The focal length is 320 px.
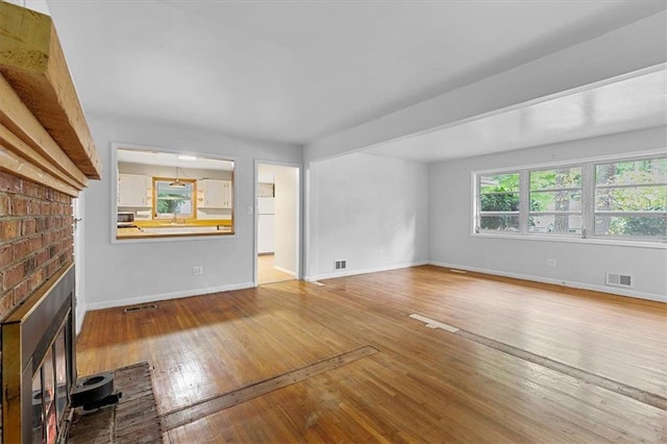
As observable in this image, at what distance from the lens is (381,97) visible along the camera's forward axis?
3.40 m

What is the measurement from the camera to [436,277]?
20.0ft

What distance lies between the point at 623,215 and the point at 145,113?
23.0ft

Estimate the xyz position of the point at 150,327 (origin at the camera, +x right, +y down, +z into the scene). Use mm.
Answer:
(-1932, 1117, 3395)

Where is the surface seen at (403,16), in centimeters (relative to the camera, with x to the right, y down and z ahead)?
(44, -129, 202)

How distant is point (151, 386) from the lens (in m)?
2.22

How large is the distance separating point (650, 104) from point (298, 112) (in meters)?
4.05

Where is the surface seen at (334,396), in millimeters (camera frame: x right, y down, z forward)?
(3, 1168, 2150)

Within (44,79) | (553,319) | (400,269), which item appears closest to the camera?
(44,79)

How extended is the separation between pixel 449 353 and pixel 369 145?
273 centimetres

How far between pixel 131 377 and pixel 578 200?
6655 millimetres

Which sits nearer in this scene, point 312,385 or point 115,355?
point 312,385

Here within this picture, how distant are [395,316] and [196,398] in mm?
2347

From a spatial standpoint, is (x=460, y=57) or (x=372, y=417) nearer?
(x=372, y=417)

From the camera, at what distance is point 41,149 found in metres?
0.90

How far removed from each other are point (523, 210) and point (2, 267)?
703 centimetres

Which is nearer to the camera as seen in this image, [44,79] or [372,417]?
[44,79]

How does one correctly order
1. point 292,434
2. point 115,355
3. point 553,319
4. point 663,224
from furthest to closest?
point 663,224
point 553,319
point 115,355
point 292,434

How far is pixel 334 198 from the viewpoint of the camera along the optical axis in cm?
607

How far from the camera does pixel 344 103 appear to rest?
360 cm

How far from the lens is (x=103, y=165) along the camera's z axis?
4012mm

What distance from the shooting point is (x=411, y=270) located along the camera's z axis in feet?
22.5

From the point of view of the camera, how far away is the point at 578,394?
86.4 inches
